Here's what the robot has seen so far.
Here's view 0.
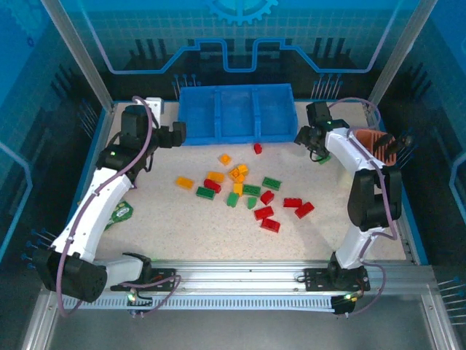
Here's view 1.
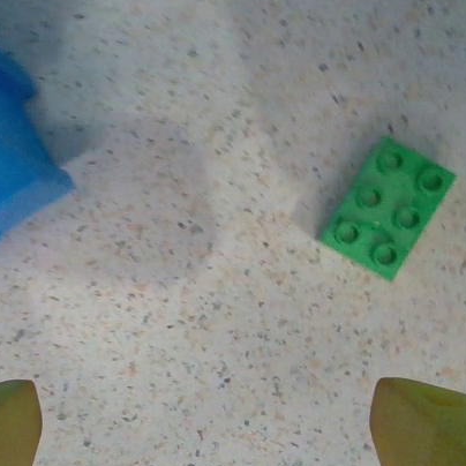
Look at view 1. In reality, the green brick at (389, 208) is 3 centimeters wide.
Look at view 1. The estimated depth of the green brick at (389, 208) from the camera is 17 centimeters.
